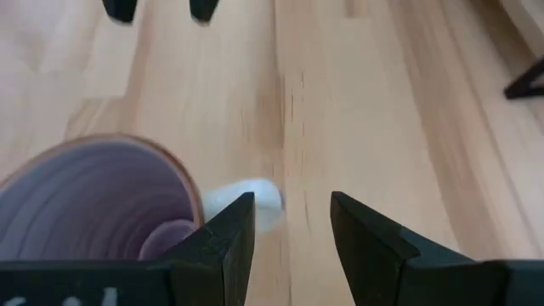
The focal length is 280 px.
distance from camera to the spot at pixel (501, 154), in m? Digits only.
0.207
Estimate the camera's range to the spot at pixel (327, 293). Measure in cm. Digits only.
17.3
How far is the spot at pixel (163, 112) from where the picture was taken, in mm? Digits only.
236
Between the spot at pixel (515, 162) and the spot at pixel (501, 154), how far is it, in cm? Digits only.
1.0
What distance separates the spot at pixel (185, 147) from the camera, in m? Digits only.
0.221
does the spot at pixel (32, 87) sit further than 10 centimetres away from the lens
Yes.
